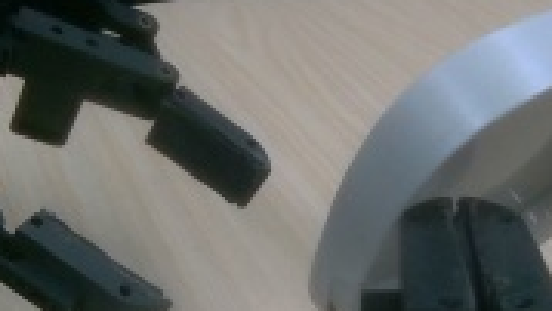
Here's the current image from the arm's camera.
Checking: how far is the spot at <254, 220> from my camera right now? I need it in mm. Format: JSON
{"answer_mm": 321}
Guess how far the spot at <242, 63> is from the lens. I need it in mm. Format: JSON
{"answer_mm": 436}
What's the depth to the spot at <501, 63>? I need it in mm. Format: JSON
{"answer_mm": 109}
